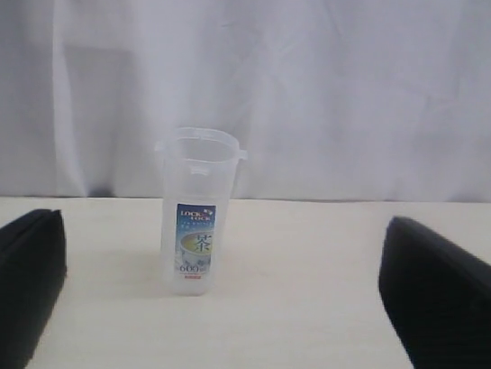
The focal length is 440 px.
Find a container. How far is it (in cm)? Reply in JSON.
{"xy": [199, 223], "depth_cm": 44.1}
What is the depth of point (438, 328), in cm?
8.5
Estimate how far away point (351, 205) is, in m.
0.698
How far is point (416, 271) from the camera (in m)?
0.092
